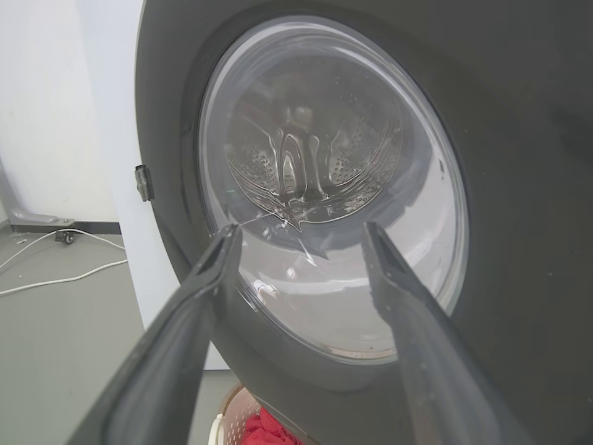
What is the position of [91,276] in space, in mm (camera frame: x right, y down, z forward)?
(-616, 163, 929)

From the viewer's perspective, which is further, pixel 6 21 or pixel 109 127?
pixel 6 21

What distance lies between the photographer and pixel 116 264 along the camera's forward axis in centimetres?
98.6

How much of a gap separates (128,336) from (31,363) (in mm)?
195

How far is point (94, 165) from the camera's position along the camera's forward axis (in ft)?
3.29

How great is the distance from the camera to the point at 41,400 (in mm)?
595

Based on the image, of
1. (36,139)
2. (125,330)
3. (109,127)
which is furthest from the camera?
(36,139)

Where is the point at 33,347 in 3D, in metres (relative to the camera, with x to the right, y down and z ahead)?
(-0.609, 0.288, 0.706)

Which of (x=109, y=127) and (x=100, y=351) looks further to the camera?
(x=100, y=351)

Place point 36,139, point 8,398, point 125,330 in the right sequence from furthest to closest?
1. point 36,139
2. point 125,330
3. point 8,398

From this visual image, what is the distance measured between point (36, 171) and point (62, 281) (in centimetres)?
39.3

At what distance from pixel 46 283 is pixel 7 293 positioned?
0.311 feet

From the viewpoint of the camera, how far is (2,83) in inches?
33.95

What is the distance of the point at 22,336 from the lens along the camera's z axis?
730 mm

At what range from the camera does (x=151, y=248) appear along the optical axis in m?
0.49

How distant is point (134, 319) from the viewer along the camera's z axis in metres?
0.79

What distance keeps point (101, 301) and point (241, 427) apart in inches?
22.96

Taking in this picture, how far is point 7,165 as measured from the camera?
988 mm

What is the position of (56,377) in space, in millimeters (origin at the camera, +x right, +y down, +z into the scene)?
(-502, 325, 640)

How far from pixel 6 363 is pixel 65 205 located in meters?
0.58

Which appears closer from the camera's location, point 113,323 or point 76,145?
point 113,323

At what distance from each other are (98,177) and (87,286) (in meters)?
0.36

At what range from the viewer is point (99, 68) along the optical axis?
367 millimetres
